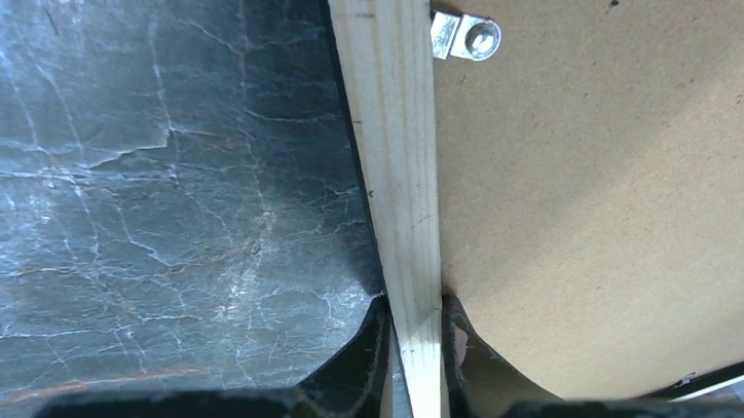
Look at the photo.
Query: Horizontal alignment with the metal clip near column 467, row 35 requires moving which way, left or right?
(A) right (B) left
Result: A
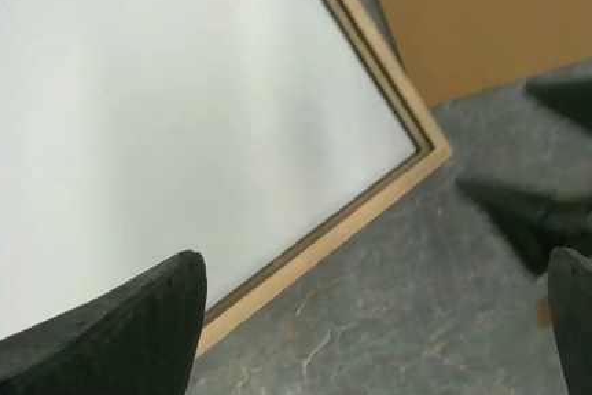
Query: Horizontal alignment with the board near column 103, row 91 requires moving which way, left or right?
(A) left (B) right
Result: A
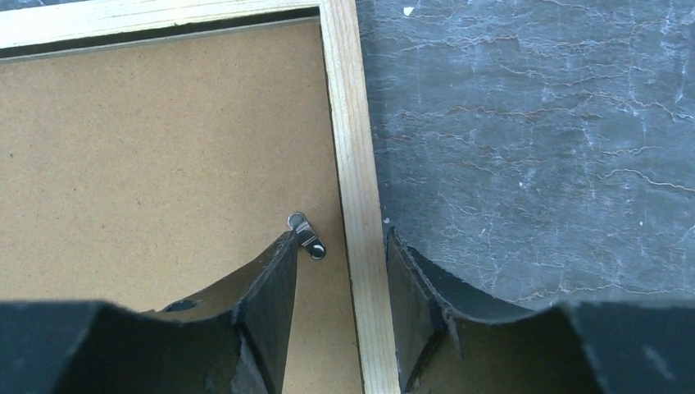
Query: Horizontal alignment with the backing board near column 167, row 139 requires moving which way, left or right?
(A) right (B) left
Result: B
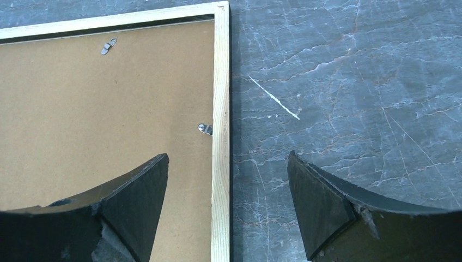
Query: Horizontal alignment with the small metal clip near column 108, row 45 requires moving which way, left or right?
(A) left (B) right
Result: A
